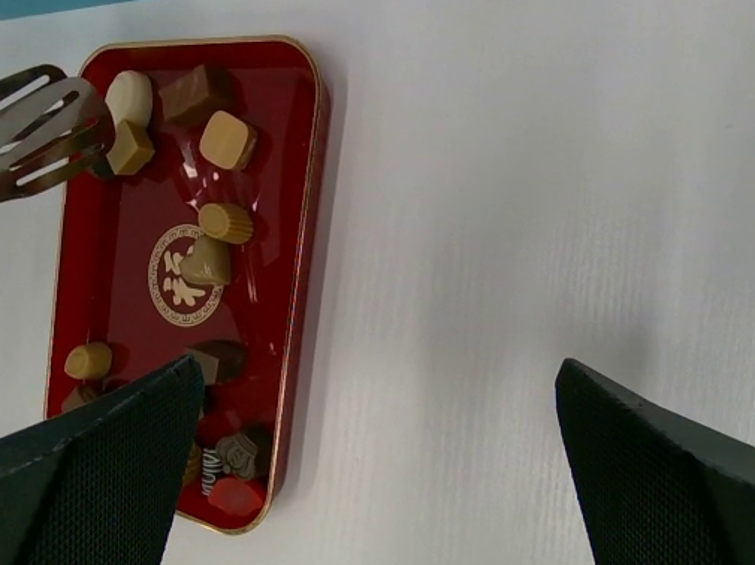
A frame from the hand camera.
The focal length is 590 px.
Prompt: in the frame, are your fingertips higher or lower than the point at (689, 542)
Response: higher

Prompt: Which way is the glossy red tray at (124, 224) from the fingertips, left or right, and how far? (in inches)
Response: 5.9 to the left

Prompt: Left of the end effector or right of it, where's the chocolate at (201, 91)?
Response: left

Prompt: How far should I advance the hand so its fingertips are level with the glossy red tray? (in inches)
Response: 6.5

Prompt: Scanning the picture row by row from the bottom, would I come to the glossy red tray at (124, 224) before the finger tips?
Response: no

